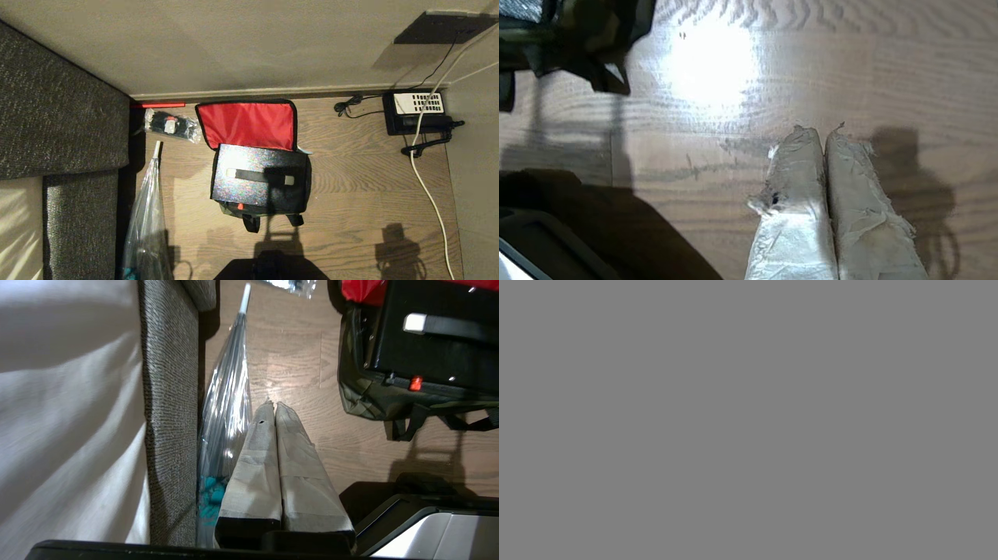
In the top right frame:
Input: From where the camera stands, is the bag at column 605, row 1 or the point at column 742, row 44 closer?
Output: The bag at column 605, row 1
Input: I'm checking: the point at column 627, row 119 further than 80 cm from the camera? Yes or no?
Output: No
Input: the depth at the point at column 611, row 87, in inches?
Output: 22.3 in
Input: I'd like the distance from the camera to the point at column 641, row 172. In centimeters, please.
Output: 57.3 cm
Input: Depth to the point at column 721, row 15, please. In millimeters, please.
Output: 546 mm
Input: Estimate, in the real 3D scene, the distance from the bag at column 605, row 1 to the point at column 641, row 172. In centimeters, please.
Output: 20.9 cm
